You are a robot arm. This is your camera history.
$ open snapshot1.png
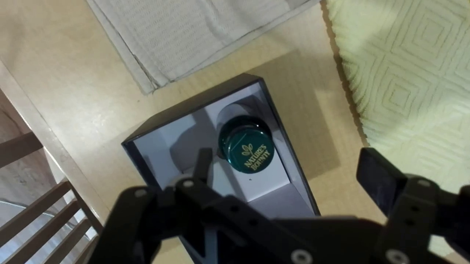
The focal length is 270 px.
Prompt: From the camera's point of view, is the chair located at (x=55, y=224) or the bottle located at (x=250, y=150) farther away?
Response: the chair

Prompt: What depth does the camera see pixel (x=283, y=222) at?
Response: 9.6cm

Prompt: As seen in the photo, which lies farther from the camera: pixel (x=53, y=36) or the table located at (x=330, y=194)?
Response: the table located at (x=330, y=194)

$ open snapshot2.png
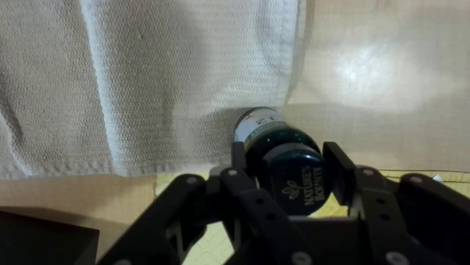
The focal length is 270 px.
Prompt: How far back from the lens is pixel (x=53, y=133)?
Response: 24.2cm

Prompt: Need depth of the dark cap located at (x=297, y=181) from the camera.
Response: 14.1cm

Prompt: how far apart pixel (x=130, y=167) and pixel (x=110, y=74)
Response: 7.9cm

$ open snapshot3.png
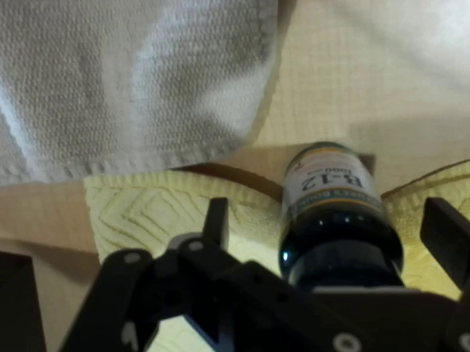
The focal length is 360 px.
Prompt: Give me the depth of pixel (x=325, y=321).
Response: 7.4cm

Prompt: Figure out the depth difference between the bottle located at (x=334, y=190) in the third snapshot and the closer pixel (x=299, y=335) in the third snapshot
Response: 8.5cm

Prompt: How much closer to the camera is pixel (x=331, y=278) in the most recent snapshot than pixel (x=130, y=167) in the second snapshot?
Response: 11.1cm

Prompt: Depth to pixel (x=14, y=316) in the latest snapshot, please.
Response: 26.7cm

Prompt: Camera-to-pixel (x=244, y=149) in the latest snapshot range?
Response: 21.4cm

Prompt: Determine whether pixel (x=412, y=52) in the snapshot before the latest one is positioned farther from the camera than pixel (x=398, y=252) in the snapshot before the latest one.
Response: yes

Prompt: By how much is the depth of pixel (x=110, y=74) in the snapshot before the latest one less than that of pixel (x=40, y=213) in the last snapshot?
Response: 3.8cm

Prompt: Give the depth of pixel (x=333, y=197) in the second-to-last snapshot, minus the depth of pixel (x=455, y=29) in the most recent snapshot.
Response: 9.1cm

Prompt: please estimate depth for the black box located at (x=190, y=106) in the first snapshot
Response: 23.1cm

